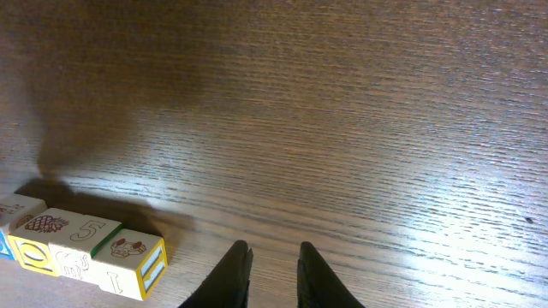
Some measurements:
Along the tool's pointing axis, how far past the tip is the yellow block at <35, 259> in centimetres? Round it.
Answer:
6
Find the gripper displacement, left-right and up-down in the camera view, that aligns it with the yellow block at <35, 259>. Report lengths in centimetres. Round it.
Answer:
left 16; down 7
